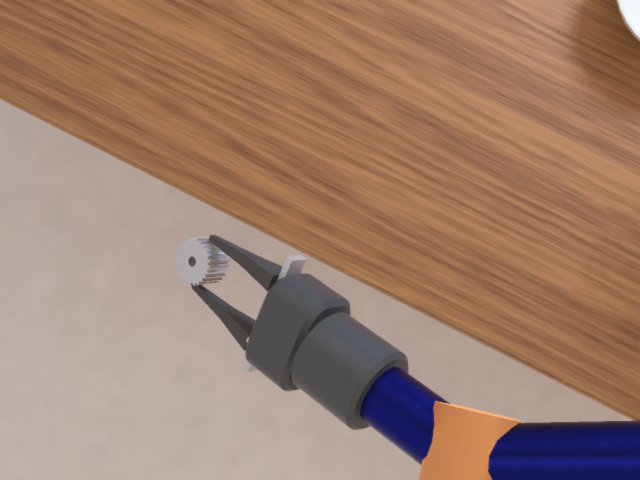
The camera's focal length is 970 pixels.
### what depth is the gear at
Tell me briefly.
About 69.5cm.

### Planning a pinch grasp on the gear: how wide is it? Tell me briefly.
3.8cm

